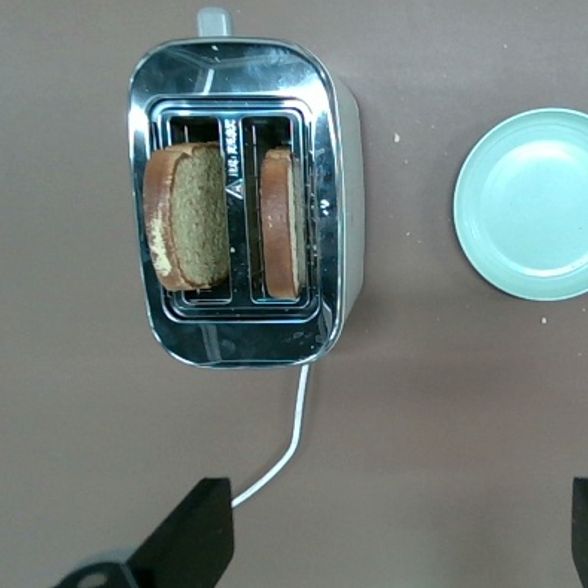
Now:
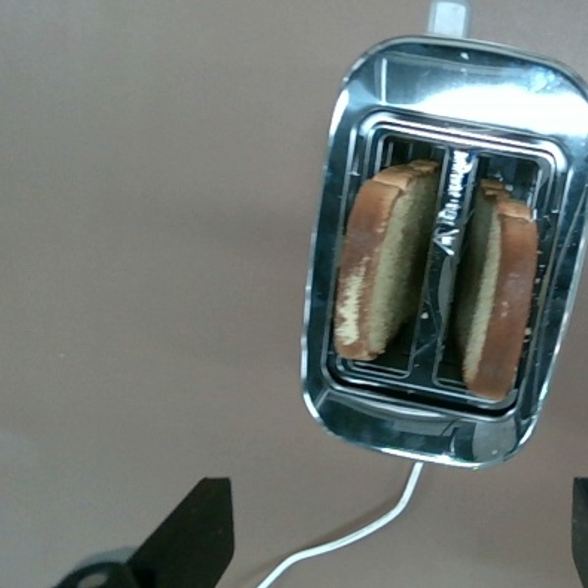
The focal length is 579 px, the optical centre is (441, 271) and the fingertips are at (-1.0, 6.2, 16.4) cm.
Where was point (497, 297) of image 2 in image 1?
[263, 215]
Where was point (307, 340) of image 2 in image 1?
[146, 287]
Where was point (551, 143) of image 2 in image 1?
[294, 101]
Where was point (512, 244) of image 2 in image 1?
[268, 175]
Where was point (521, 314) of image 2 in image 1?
[283, 223]
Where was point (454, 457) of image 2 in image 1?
[283, 358]
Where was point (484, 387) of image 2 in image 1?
[276, 289]
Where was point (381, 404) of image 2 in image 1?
[215, 327]
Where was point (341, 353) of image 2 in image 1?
[167, 287]
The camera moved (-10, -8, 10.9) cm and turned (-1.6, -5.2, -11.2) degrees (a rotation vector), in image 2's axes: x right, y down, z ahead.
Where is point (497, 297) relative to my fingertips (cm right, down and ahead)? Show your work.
In image 1: (263, 215)
Lens distortion: small
Without the rotation = (263, 215) rotated by (1.6, 5.2, 11.2) degrees = (334, 172)
Disparity in x = 334 - 497 = -163 px
Pixels from centre = 334 - 441 = -107 px
Depth = (focal length × move right - pixels from centre × move ahead) / disparity = (579 × (-10) - (-107) × 10.9) / (-163) = (-5790 - (-1166.3)) / (-163) = -4623.7 / (-163) = 28.4 cm
Right of the camera = (x - centre x) × depth / focal length = (497 - 441) × 28.4 / 579 = 2.7 cm
Down from the camera = (y - centre y) × depth / focal length = (297 - 271) × 28.4 / 579 = 1.3 cm
Offset = (right, down, depth) - fingertips = (2.7, 1.3, 28.4) - (-1.0, 6.2, 16.4) = (3.7, -4.9, 12.0) cm
Is that point where the fingertips would close? no
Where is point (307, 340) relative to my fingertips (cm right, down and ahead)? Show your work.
In image 1: (146, 287)
Lens distortion: small
Without the rotation = (146, 287) rotated by (1.6, 5.2, 11.2) degrees = (213, 220)
Disparity in y = 220 - 340 = -120 px
Pixels from centre = 220 - 271 = -51 px
Depth = (focal length × move down - pixels from centre × move ahead) / disparity = (579 × (-8) - (-51) × 10.9) / (-120) = (-4632 - (-555.9)) / (-120) = -4076.1 / (-120) = 34.0 cm
Right of the camera = (x - centre x) × depth / focal length = (307 - 441) × 34.0 / 579 = -7.9 cm
Down from the camera = (y - centre y) × depth / focal length = (340 - 271) × 34.0 / 579 = 4.1 cm
Offset = (right, down, depth) - fingertips = (-7.9, 4.1, 34.0) - (-1.0, 6.2, 16.4) = (-6.9, -2.1, 17.6) cm
Is that point where the fingertips would close? no
